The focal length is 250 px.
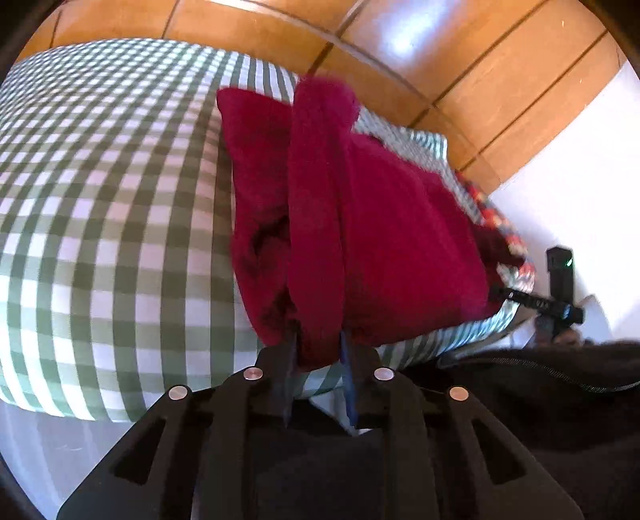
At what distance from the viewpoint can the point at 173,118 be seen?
15.0 centimetres

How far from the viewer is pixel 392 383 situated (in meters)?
0.066

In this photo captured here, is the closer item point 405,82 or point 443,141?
point 405,82

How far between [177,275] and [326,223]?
0.077 m

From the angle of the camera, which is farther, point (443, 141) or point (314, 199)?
point (443, 141)

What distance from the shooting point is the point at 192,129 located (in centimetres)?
15.5

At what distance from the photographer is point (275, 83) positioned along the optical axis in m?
0.295

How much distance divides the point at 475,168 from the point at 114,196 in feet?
3.875

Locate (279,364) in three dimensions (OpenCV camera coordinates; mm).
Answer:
(-13, 32, 77)

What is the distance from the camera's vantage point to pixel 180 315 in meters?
0.095

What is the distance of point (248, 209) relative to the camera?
0.131m

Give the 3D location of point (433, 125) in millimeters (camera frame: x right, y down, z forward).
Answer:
(385, -479, 660)

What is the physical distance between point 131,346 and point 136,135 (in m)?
0.148

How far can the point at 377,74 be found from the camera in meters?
0.488

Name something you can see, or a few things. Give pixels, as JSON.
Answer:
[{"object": "crimson garment", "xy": [383, 239]}, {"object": "green checked bedcover", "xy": [100, 192]}]

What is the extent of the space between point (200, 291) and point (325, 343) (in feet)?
0.207

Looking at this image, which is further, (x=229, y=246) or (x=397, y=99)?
(x=397, y=99)

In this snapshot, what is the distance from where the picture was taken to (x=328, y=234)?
0.118m
